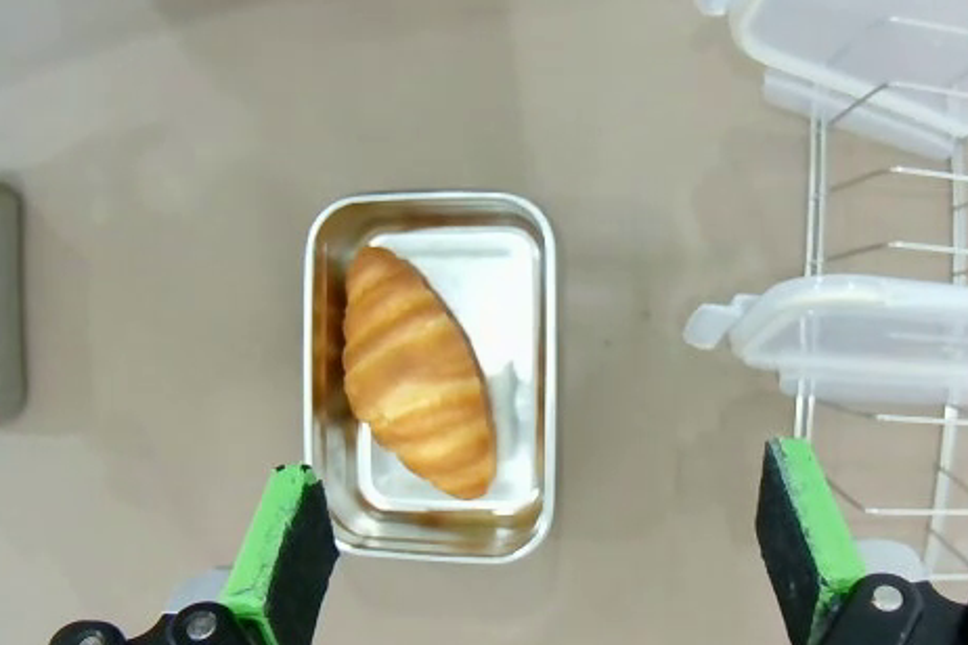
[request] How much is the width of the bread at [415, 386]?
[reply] 2.8 in
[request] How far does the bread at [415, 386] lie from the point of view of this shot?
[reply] 15.0 in
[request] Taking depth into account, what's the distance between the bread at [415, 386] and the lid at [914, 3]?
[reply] 11.9 in
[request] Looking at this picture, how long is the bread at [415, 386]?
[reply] 5.5 in
